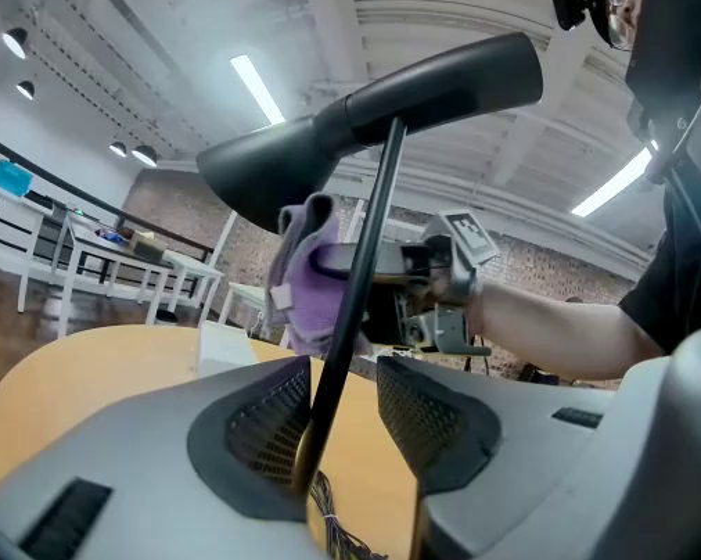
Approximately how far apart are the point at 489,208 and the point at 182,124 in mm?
5336

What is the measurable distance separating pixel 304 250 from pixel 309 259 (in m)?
0.01

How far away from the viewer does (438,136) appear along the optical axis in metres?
1.85

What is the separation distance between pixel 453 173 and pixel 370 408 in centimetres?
279.6

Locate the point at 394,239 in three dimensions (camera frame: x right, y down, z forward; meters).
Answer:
(0.511, -0.470, 2.361)

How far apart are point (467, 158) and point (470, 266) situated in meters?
2.64

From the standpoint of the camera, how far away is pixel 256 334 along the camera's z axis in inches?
105.58

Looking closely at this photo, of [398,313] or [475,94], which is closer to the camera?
[475,94]

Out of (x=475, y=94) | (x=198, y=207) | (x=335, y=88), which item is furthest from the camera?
(x=198, y=207)

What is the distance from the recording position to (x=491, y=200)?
2005mm

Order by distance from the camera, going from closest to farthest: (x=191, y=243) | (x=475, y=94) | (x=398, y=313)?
(x=475, y=94), (x=398, y=313), (x=191, y=243)

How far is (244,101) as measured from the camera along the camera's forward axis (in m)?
2.00

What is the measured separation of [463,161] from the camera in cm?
207.4

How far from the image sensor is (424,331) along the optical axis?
0.17 m

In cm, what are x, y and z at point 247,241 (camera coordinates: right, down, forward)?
(-159.8, -55.7, 297.8)

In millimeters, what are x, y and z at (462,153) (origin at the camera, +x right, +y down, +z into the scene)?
(1307, -1422, 1954)

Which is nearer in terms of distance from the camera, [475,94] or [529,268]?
[475,94]

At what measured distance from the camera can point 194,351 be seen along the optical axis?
0.54 metres

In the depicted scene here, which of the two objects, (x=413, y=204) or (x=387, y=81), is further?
(x=413, y=204)

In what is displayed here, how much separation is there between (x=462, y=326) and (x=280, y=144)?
0.21 meters

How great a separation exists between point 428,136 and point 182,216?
4.53 metres

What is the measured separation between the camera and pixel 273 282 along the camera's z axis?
0.459ft

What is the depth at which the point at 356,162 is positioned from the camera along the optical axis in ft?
7.42
